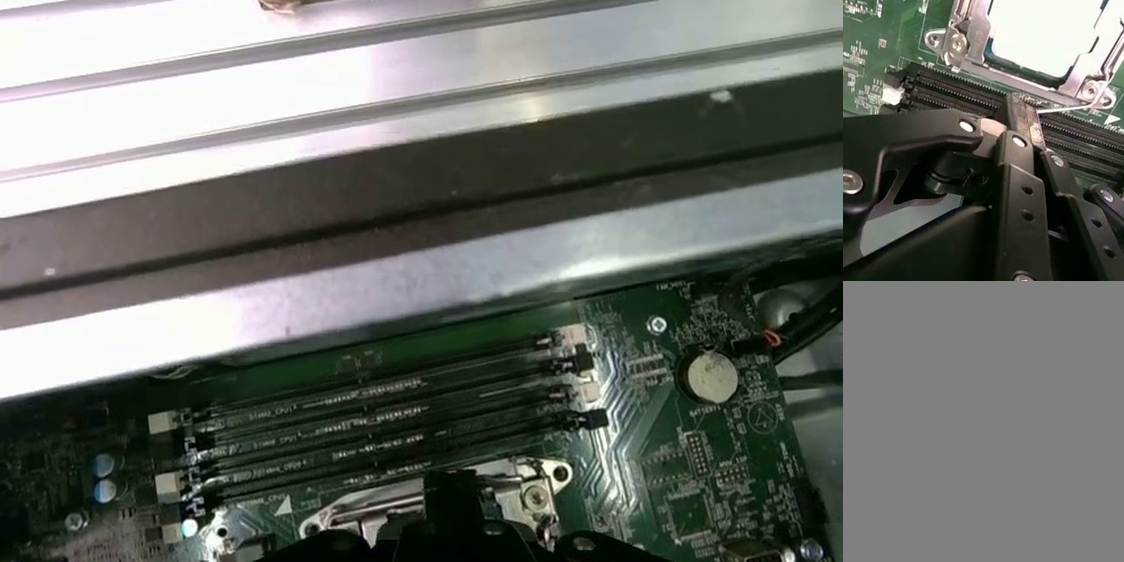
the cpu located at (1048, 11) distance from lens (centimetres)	15.3
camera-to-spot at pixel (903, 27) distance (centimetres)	17.5
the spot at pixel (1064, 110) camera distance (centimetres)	19.1
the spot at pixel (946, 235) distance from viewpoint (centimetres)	7.7
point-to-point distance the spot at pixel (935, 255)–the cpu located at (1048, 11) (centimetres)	12.0
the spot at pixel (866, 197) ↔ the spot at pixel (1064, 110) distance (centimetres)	14.0
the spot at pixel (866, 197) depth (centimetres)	7.1
